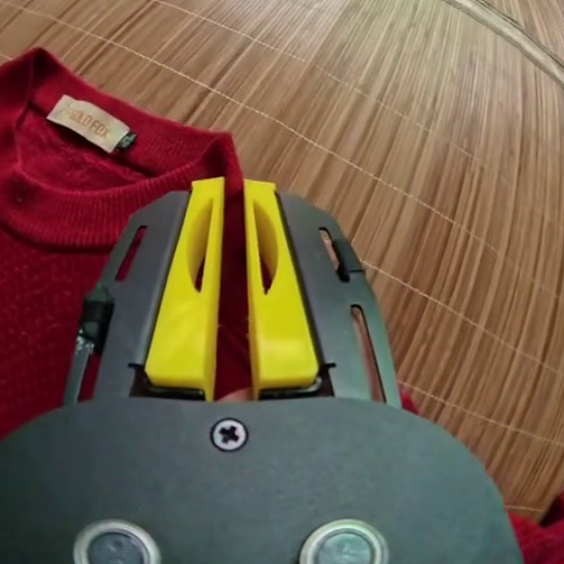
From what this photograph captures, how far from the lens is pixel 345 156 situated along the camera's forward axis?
0.176 m

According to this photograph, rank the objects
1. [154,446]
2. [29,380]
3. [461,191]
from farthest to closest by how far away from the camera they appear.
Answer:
[461,191] > [29,380] > [154,446]

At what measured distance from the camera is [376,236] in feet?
0.574

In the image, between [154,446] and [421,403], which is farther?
[421,403]

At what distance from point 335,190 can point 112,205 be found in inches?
4.90

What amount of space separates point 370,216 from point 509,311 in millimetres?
121

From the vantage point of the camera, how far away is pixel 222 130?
0.165m

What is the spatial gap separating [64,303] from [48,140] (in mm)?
102

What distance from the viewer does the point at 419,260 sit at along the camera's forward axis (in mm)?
178

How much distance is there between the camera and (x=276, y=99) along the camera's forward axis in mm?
171

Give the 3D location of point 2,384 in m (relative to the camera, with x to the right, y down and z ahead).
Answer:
(-0.153, 0.070, 0.133)

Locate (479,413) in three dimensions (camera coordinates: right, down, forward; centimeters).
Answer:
(12.7, 9.0, 18.0)

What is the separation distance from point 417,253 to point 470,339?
0.065 metres

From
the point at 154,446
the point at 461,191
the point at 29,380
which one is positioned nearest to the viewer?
the point at 154,446

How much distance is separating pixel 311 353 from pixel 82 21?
0.278 meters

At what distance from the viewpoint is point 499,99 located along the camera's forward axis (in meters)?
0.203

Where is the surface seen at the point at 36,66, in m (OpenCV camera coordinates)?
(-0.169, -0.139, 0.135)

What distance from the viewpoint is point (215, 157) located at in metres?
0.156

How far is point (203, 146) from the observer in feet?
0.511

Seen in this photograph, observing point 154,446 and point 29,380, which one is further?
point 29,380

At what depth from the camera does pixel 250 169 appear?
6.54 inches

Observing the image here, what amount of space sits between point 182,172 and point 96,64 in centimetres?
11.4

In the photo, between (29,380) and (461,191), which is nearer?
(29,380)
